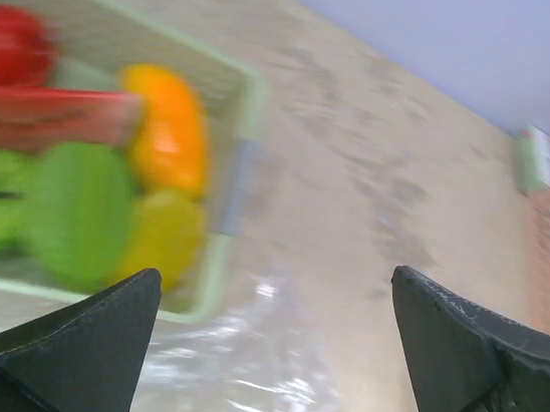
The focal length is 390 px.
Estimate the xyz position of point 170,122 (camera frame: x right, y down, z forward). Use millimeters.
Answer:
(-81, -64, 307)

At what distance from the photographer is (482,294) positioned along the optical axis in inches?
19.74

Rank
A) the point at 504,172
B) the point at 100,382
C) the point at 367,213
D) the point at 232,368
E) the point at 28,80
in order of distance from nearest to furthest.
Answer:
the point at 100,382, the point at 28,80, the point at 232,368, the point at 367,213, the point at 504,172

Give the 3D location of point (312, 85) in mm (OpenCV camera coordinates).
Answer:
(45, -143, 465)

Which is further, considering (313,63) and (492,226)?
(492,226)

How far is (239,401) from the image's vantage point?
0.34m

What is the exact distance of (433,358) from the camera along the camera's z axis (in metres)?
0.10

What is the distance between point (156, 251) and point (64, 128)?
0.10m

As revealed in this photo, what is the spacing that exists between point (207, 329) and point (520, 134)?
0.59m

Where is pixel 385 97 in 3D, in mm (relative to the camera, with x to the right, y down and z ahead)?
(149, -145, 516)

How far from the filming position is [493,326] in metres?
0.09

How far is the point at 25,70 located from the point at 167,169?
11.6 cm

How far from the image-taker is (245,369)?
0.34 metres

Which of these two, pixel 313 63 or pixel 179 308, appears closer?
pixel 179 308

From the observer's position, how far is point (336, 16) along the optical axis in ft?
1.67

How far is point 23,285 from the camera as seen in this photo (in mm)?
222

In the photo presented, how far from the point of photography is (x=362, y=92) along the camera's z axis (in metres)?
0.50

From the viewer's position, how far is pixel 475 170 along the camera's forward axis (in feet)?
1.84

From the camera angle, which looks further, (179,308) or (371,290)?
(371,290)

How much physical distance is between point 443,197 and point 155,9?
412mm

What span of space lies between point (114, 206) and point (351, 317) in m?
0.26

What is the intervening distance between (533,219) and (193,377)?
1.765ft

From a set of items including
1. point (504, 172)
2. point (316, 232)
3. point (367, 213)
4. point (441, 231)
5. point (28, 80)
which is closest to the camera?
point (28, 80)
